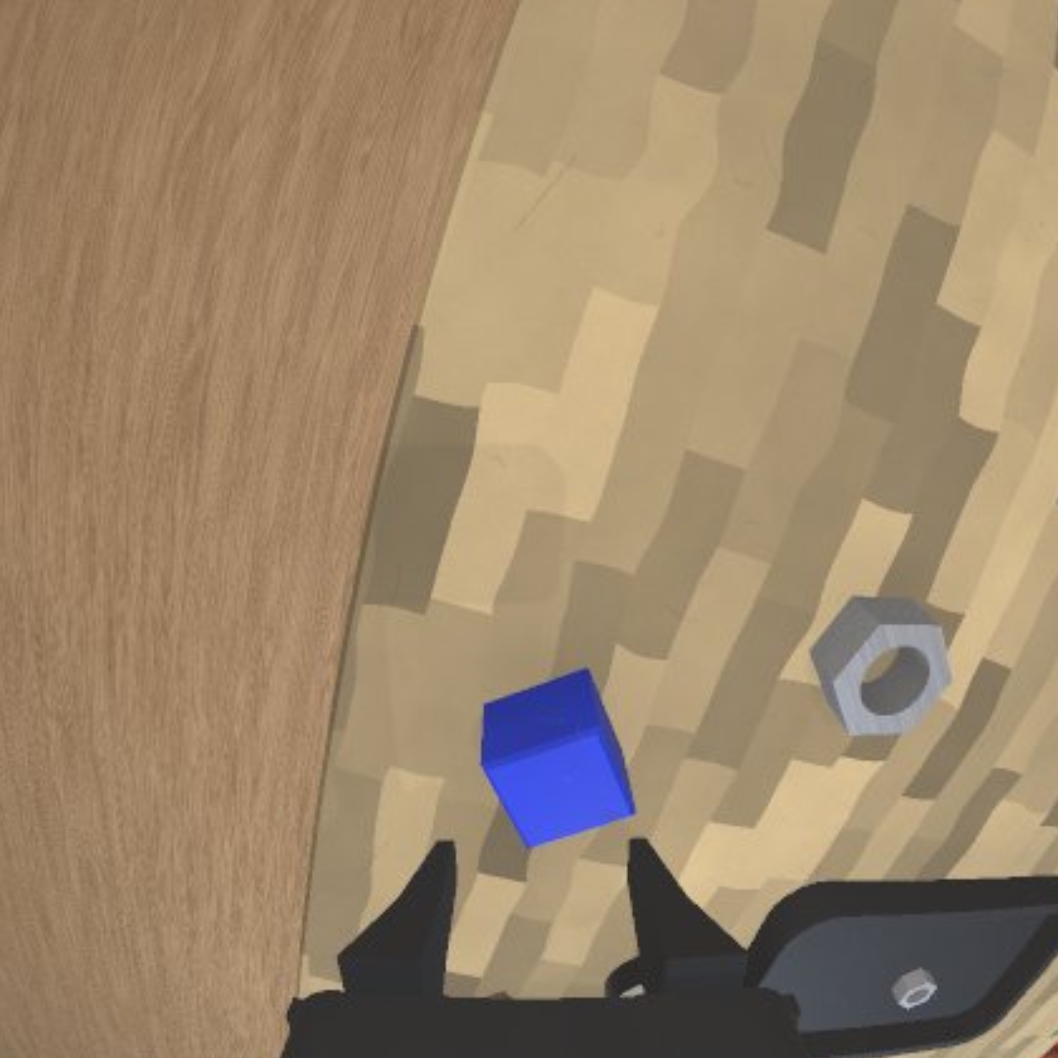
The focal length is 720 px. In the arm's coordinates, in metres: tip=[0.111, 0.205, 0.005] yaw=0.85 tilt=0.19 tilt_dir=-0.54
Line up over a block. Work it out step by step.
Block: pixel (555, 759)
Going straight down, the gripper lands at: (538, 796)
Error right in the image ≈ 0.004 m
Error up in the image ≈ 0.013 m
Image right, in the arm's axes = (cos(yaw), sin(yaw)) = (cos(0.85), sin(0.85)) = (0.660, 0.751)
Image up, in the arm's axes = (-sin(yaw), cos(yaw)) = (-0.751, 0.660)
Move = error right * image right + error up * image up = 0.004 * (0.660, 0.751) + 0.013 * (-0.751, 0.660) = (-0.007, 0.012) m
Target = tip + move = (0.111, 0.205) + (-0.007, 0.012) = (0.104, 0.217) m
Distance to move = sqrt((-0.007)^2 + 0.012^2) = 0.014 m
Lined up before moving (within 0.02 m)? 0.014 < 0.02, so yes
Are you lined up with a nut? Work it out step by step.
Nut: pixel (893, 688)
Going straight down, the gripper lands at: (538, 796)
Error right in the image ≈ 0.116 m
Error up in the image ≈ 0.014 m
Image right, in the arm's axes = (cos(yaw), sin(yaw)) = (cos(0.85), sin(0.85)) = (0.660, 0.751)
Image up, in the arm's axes = (-sin(yaw), cos(yaw)) = (-0.751, 0.660)
Move = error right * image right + error up * image up = 0.116 * (0.660, 0.751) + 0.014 * (-0.751, 0.660) = (0.066, 0.096) m
Target = tip + move = (0.111, 0.205) + (0.066, 0.096) = (0.177, 0.301) m
Distance to move = sqrt(0.066^2 + 0.096^2) = 0.116 m
Lined up (within 0.02 m)? 0.116 >= 0.02, so no
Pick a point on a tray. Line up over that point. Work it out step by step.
Tray: pixel (875, 961)
Going straight down, the gripper lands at: (538, 796)
Error right in the image ≈ 0.160 m
Error up in the image ≈ -0.144 m
Image right, in the arm's axes = (cos(yaw), sin(yaw)) = (cos(0.85), sin(0.85)) = (0.660, 0.751)
Image up, in the arm's axes = (-sin(yaw), cos(yaw)) = (-0.751, 0.660)
Move = error right * image right + error up * image up = 0.160 * (0.660, 0.751) + (-0.144) * (-0.751, 0.660) = (0.214, 0.025) m
Target = tip + move = (0.111, 0.205) + (0.214, 0.025) = (0.325, 0.230) m
Distance to move = sqrt(0.214^2 + 0.025^2) = 0.215 m
Lined up before moving (within 0.02 m)? 0.215 >= 0.02, so no
